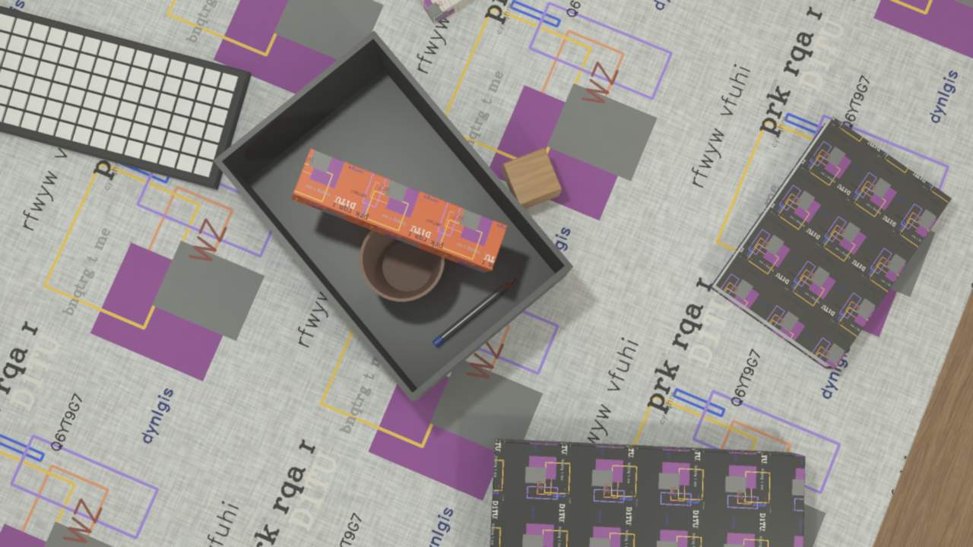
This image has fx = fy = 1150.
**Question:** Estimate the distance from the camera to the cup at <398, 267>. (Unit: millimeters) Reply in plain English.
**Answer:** About 1208mm from the camera.

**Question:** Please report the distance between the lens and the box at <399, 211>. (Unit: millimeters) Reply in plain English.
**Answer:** It's 1084mm away.

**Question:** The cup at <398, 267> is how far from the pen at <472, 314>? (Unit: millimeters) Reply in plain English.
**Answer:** It's about 92mm.

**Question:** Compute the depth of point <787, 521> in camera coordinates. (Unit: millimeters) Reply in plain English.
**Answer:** Close to 1138mm.

